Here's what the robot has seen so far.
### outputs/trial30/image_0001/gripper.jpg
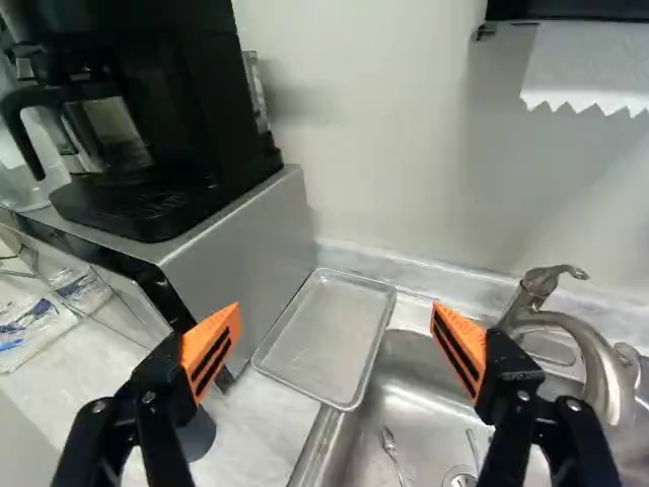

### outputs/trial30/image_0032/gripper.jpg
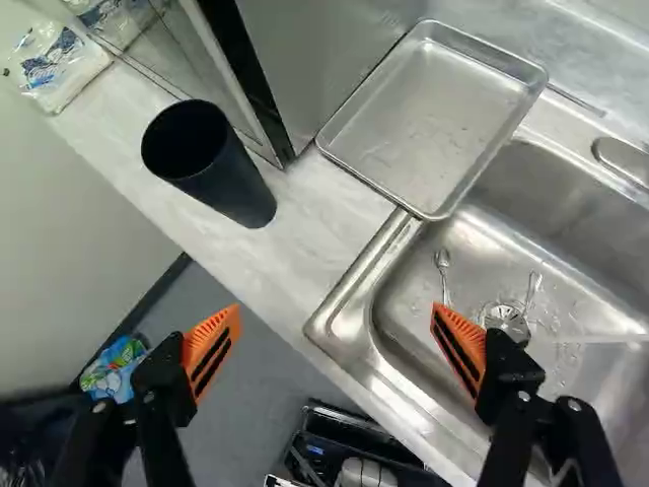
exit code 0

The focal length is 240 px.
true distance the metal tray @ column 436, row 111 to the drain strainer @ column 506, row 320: 0.445 metres
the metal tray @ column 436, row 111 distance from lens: 0.399 metres
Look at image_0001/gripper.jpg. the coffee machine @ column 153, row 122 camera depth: 0.324 metres
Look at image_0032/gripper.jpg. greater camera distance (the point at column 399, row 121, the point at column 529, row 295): the point at column 529, row 295
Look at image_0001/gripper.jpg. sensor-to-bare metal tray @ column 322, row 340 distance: 0.543 metres
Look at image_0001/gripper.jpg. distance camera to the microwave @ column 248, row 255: 0.423 metres
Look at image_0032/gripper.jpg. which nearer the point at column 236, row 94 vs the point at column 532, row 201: the point at column 236, row 94
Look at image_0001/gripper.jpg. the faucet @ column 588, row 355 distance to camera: 0.293 metres
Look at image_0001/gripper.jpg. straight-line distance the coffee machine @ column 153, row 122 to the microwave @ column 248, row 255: 0.229 metres
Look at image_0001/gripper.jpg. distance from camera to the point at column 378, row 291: 0.649 metres
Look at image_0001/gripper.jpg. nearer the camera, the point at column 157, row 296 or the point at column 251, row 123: the point at column 157, row 296
